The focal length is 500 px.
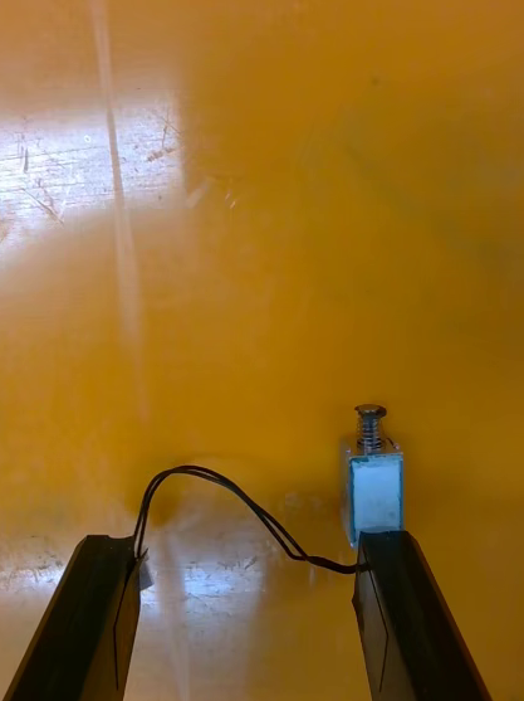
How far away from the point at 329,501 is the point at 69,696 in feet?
0.207

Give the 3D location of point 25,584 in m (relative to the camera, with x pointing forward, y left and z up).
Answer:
(0.123, 0.058, -0.057)

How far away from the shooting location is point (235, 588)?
0.121 meters

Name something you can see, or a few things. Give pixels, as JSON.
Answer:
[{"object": "thin black wire", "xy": [224, 483]}]

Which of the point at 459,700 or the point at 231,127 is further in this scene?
the point at 231,127

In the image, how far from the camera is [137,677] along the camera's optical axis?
5.10 inches

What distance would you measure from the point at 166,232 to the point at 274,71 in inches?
1.49

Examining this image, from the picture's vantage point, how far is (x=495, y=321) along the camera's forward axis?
0.103m

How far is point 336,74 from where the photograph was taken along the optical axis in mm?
92

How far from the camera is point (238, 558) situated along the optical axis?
119 mm

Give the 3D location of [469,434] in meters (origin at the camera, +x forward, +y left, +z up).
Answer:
(0.109, -0.045, -0.018)

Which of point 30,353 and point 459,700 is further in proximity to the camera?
point 30,353

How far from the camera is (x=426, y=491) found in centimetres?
11.3

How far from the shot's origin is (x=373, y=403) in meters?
0.108

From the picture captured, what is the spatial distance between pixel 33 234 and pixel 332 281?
0.063 m

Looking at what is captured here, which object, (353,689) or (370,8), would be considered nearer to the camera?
(370,8)

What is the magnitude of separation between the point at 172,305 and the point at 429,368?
56 millimetres

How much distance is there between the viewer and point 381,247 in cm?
10.0
